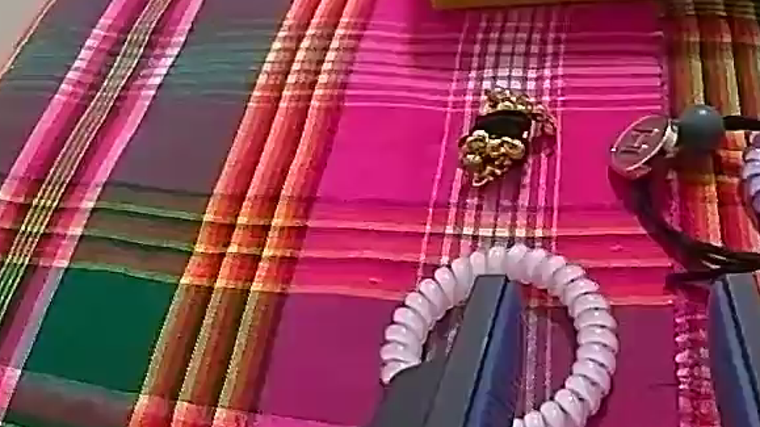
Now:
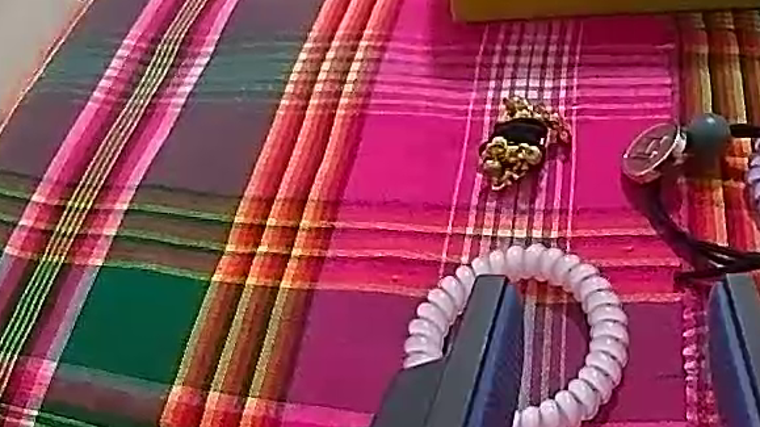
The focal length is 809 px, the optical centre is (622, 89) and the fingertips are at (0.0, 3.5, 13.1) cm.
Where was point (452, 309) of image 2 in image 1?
[432, 313]
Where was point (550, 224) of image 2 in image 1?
[534, 222]
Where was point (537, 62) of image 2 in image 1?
[520, 51]
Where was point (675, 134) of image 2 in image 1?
[665, 127]
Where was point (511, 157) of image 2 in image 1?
[492, 151]
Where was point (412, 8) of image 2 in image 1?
out of view
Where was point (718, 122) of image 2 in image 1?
[711, 114]
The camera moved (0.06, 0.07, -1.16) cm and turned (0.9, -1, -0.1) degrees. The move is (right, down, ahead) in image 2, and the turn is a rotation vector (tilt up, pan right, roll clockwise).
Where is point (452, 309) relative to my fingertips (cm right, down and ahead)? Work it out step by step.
In image 1: (432, 313)
Lens distortion: small
Corrected for the turn = (432, 313) rotated by (-0.9, 1, 0.1) degrees = (446, 326)
Parallax in y = 326 - 309 = 17 px
Pixels from centre = 326 - 89 = 237 px
Depth = (focal length × move down - pixels from centre × move ahead) / parallax = (809 × 0.07 - 237 × (-1.16)) / 17 = (56.63 - (-274.92)) / 17 = 331.55 / 17 = 19.5 cm
Right of the camera ≈ -4.3 cm
Down from the camera ≈ 5.5 cm
From the fingertips = (right, down, depth) - fingertips = (-4.3, 5.5, 19.5) - (0.0, 3.5, 13.1) = (-4.3, 2.0, 6.4) cm
Is that point where the fingertips would close? no
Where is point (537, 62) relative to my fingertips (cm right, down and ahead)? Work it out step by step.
In image 1: (520, 51)
Lens distortion: small
Corrected for the turn = (520, 51) rotated by (-0.9, 1, 0.1) degrees = (534, 64)
Parallax in x = 534 - 537 = -3 px, too small to triangulate
Depth by eye ≈ 26.3 cm
Right of the camera = (x - centre x) × depth / focal length = (537 - 622) × 26.3 / 809 = -2.8 cm
Down from the camera = (y - centre y) × depth / focal length = (62 - 89) × 26.3 / 809 = -0.9 cm
From the fingertips = (right, down, depth) - fingertips = (-2.8, -0.9, 26.3) - (0.0, 3.5, 13.1) = (-2.8, -4.4, 13.2) cm
Is that point where the fingertips would close? no
